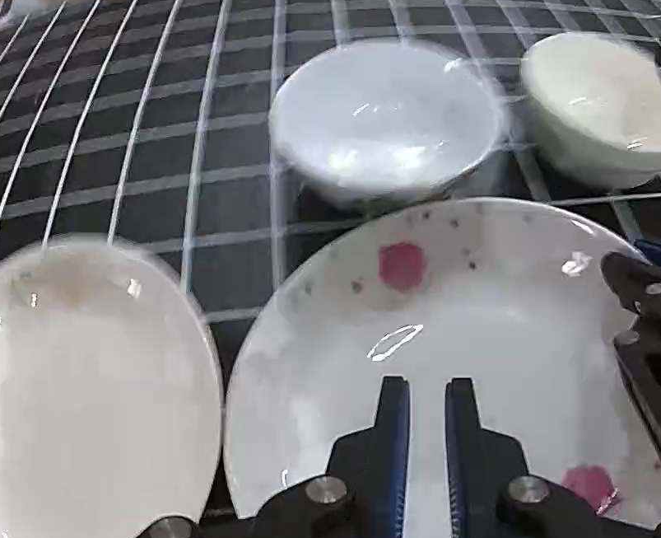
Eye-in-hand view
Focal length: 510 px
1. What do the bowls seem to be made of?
Glazed ceramic
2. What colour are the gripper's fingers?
The gripper's fingers are mostly black.
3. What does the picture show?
A black gripper is over some pale, glossy dishes, two of them bowls, on a dark surface with light lines.
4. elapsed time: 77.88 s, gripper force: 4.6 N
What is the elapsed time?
The elapsed time is 77.88 s.
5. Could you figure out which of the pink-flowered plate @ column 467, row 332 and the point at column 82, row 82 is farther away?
the point at column 82, row 82
